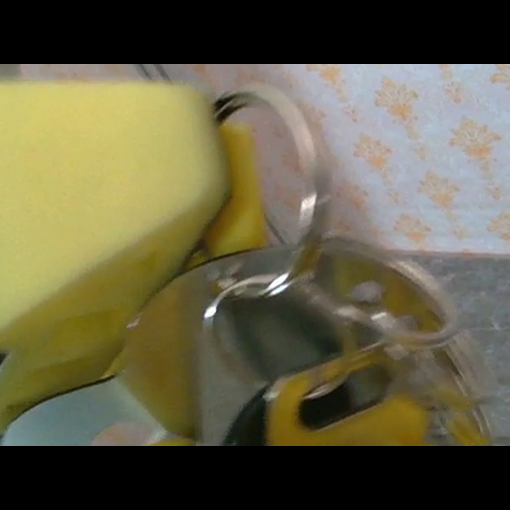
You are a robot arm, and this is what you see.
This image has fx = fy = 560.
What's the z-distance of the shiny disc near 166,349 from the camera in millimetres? Approximately 75mm
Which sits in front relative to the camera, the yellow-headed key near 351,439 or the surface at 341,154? The yellow-headed key near 351,439
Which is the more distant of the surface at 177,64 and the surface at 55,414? The surface at 177,64
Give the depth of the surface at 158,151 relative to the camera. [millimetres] Approximately 63mm
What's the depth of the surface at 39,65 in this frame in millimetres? Approximately 742mm
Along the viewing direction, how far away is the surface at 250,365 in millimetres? Approximately 70mm
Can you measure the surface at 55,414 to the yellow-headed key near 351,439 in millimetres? Approximately 50mm
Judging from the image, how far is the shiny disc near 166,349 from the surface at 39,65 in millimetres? Approximately 765mm
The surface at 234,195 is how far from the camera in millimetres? Approximately 66mm
